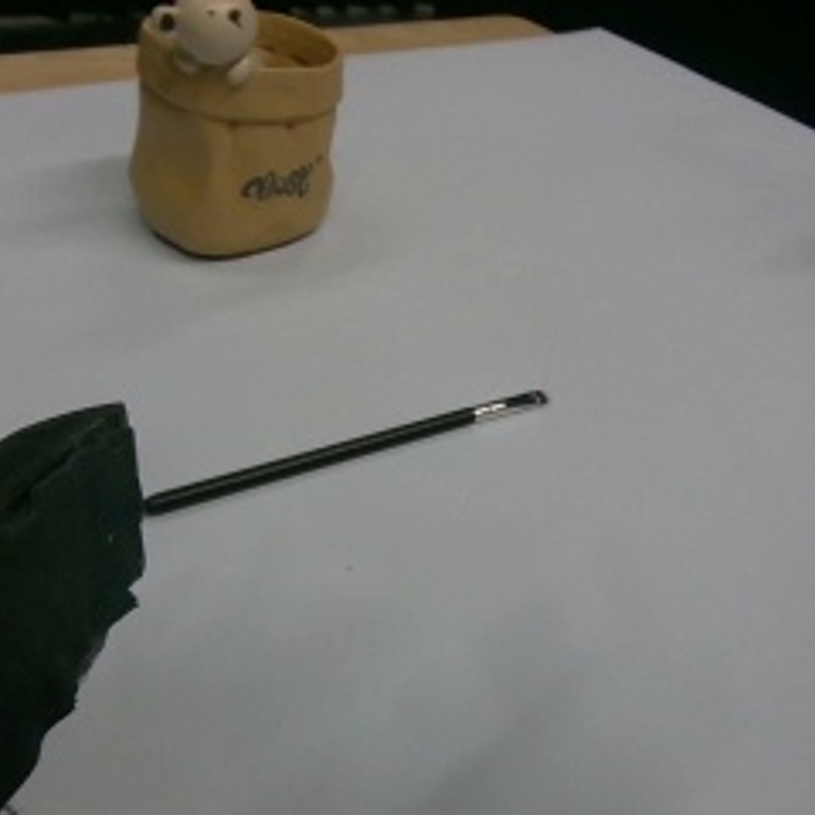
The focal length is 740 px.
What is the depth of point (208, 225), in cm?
29.1
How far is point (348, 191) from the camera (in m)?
0.370
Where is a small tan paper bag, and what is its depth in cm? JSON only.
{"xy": [232, 144], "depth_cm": 27.4}
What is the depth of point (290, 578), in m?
0.204
